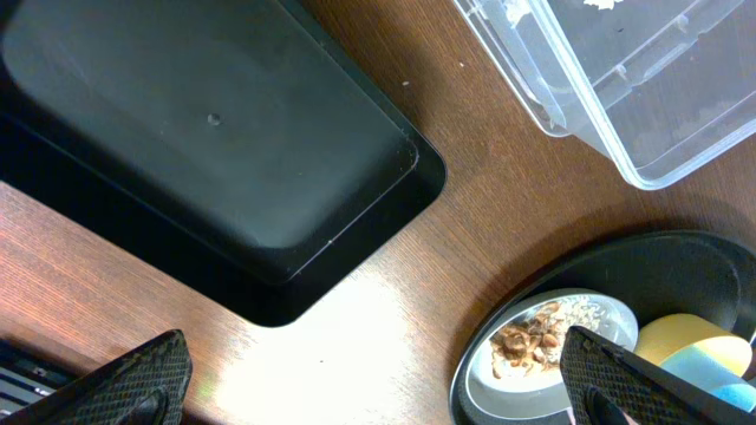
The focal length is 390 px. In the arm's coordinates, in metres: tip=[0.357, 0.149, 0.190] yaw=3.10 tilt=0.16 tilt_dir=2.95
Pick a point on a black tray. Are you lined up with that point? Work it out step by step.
Black tray: pixel (670, 272)
Spot straight below the gripper: (335, 130)
Offset right in the image ≈ 0.333 m
Offset up in the image ≈ -0.152 m
Image right, in the arm's axes = (cos(yaw), sin(yaw)) = (cos(3.10), sin(3.10)) = (-0.999, 0.042)
Image up, in the arm's axes = (-sin(yaw), cos(yaw)) = (-0.042, -0.999)
Move = offset right * image right + offset up * image up = 0.333 * (-0.999, 0.042) + (-0.152) * (-0.042, -0.999) = (-0.326, 0.166) m
New position = tip + move = (0.357, 0.149) + (-0.326, 0.166) = (0.031, 0.315) m
Length of the move = sqrt((-0.326)^2 + 0.166^2) = 0.366 m
Lined up (within 0.02 m)? 0.366 >= 0.02, so no
